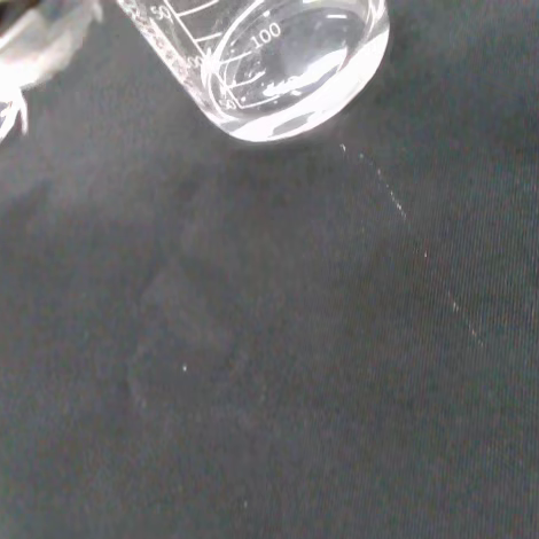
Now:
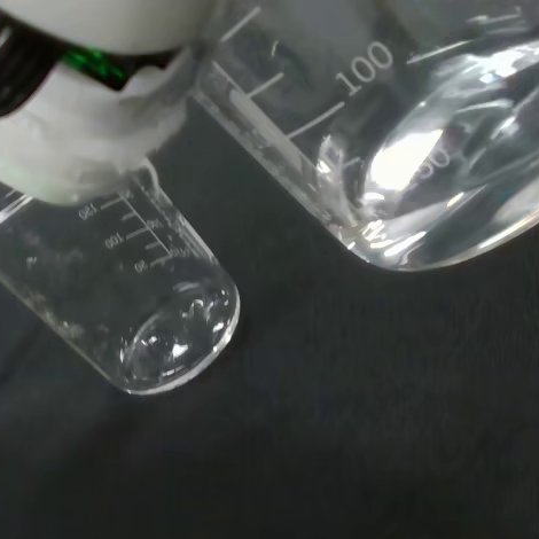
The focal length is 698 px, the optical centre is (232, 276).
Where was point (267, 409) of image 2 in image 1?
[33, 185]
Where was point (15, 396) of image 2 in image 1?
out of view
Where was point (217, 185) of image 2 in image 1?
out of view
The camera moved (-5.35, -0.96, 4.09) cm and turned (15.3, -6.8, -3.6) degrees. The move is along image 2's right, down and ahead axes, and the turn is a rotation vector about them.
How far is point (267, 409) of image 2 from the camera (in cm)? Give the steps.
Same point in image 1: (33, 185)
Lens distortion: small
With the camera's turn undone = (33, 185) rotated by (-15.3, 6.8, 3.6) degrees = (121, 363)
Shift in x = 121 - 267 = -146 px
Pixels from centre = 121 - 232 = -111 px
Depth = (focal length * move right - pixels from centre * move ahead) / shift = (698 * (-5.35) - (-111) * 4.09) / (-146) = (-3734.3 - (-453.99)) / (-146) = -3280.31 / (-146) = 22.5 cm
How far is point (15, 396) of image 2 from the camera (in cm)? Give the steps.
Same point in image 1: out of view, so can't triangulate
Estimated depth ~ 31.5 cm
